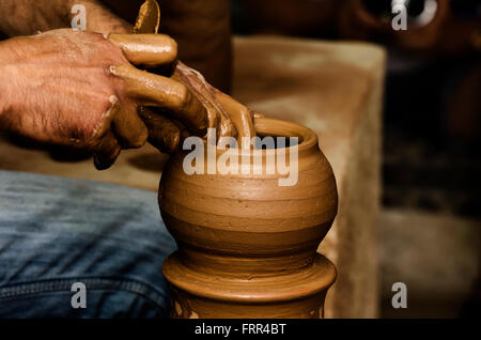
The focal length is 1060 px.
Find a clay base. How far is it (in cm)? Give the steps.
Location: (249, 291)
Edges: (172, 293), (326, 291)
Size in pixels = √((326 - 172)² + (293 - 291)²) = 154 px
Actual size ≈ 11.8 cm
Distance = focal length · actual size / size in pixels = 1060 · 11.8 / 154 = 81.2 cm
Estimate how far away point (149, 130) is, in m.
0.81
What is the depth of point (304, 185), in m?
0.80
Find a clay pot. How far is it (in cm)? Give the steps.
Location: (250, 235)
Edges: (182, 317), (321, 152)
Size in pixels = √((321 - 182)² + (317 - 152)²) = 216 px
Actual size ≈ 16.4 cm
Distance = focal length · actual size / size in pixels = 1060 · 16.4 / 216 = 80.5 cm
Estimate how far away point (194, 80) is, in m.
0.84
